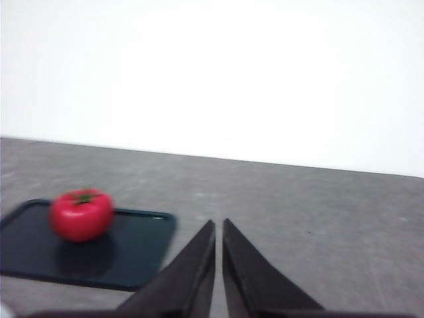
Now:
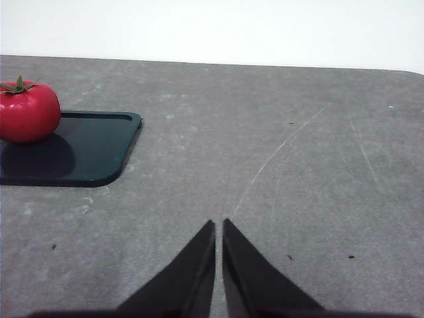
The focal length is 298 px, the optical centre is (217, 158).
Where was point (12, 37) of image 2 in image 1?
[74, 130]
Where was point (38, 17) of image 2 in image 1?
[99, 117]
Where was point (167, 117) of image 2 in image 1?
[199, 218]
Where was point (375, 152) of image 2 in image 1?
[384, 271]
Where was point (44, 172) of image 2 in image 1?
[95, 272]
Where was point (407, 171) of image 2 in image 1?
[413, 294]
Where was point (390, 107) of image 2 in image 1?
[402, 219]
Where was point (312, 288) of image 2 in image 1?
out of view
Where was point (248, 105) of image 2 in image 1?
[269, 208]
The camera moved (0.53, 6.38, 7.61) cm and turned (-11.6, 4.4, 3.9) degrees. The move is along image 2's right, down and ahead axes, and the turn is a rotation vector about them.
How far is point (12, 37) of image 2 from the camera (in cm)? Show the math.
Match in image 1: (74, 130)
Lens distortion: small
Without the rotation = (74, 130) rotated by (11.6, -4.4, -3.9) degrees = (35, 76)
Parallax in y = 76 - 37 = 39 px
Pixels from centre = 76 - 158 = -82 px
Depth = (focal length * move down - pixels from centre * move ahead) / parallax = (298 * 6.38 - (-82) * 7.61) / 39 = (1901.24 - (-624.02)) / 39 = 2525.26 / 39 = 64.8 cm
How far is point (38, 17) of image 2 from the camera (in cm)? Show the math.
Match in image 1: (99, 117)
Lens distortion: small
Without the rotation = (99, 117) rotated by (11.6, -4.4, -3.9) degrees = (60, 60)
Parallax in y = 60 - 17 = 43 px
Pixels from centre = 60 - 158 = -98 px
Depth = (focal length * move down - pixels from centre * move ahead) / parallax = (298 * 6.38 - (-98) * 7.61) / 43 = (1901.24 - (-745.78)) / 43 = 2647.02 / 43 = 61.6 cm
